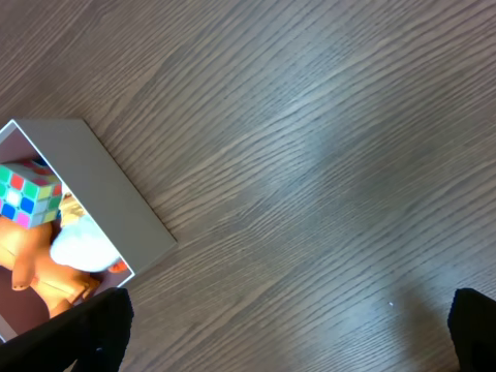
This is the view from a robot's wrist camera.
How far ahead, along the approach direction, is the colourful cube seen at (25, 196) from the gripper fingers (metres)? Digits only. 0.259
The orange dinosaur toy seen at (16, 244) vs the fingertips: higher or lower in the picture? higher
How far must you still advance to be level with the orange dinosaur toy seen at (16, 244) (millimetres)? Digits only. 249
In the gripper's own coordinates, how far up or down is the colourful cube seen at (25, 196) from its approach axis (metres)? down 0.096
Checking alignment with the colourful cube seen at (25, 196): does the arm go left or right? left
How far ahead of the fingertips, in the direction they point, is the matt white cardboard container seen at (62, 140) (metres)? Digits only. 0.269
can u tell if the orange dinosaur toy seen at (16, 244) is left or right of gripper left
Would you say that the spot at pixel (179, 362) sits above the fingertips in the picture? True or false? false
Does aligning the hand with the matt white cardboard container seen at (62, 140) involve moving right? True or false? false
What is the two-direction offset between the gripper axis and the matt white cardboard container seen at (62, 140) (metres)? left 0.239, down 0.033
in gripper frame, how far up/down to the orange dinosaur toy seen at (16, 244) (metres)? down 0.153
